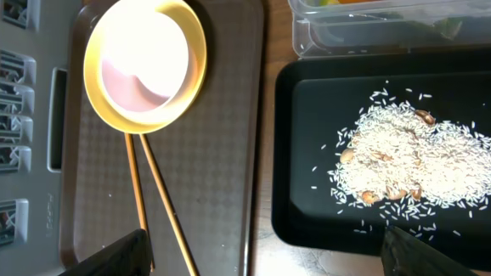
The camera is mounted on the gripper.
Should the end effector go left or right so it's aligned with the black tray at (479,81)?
Right.

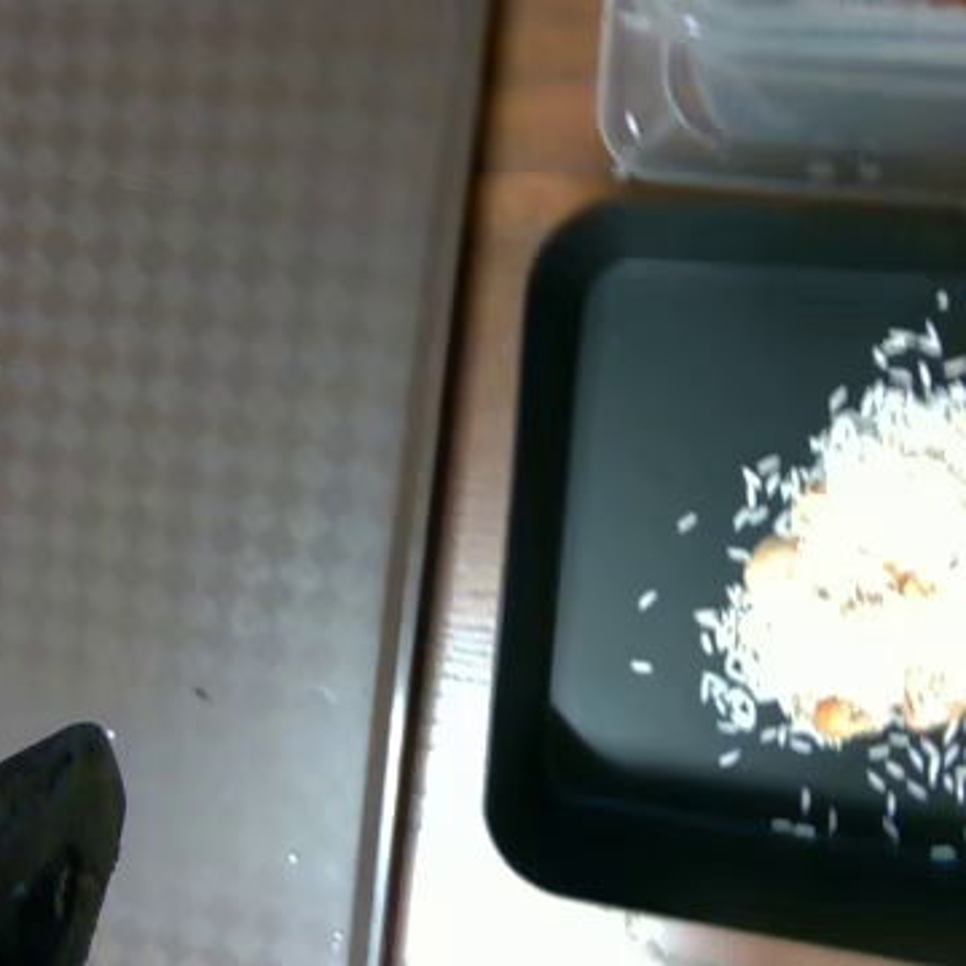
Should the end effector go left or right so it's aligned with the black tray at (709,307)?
Right.

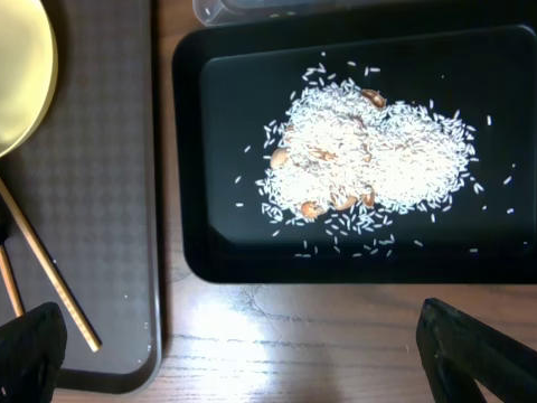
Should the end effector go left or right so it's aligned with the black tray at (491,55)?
Right.

